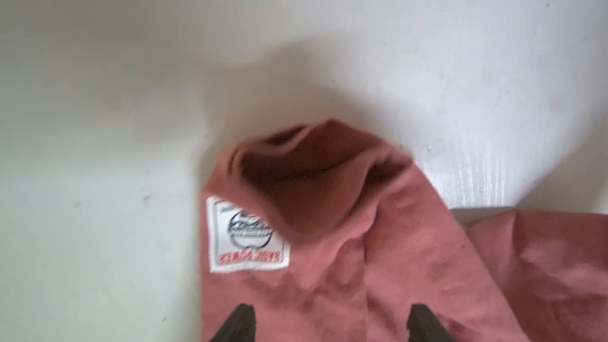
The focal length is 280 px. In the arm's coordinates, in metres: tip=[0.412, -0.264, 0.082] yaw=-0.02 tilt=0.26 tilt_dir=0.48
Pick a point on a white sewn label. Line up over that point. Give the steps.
White sewn label: at (248, 235)
Where the gripper would land: (308, 241)
Gap right in the picture ~ -0.029 m
Gap up in the picture ~ 0.004 m
Picture right, in the arm's axes = (cos(yaw), sin(yaw)) = (cos(-0.02), sin(-0.02)) = (1.000, -0.020)
Picture up, in the arm's axes = (-sin(yaw), cos(yaw)) = (0.020, 1.000)
Move = gap right * picture right + gap up * picture up = -0.029 * (1.000, -0.020) + 0.004 * (0.020, 1.000) = (-0.029, 0.005) m
New position = tip + move = (0.412, -0.264) + (-0.029, 0.005) = (0.383, -0.259) m
Length of the move = sqrt((-0.029)**2 + 0.005**2) = 0.029 m
Lined up to begin with (within 0.02 m)? 0.029 >= 0.02, so no
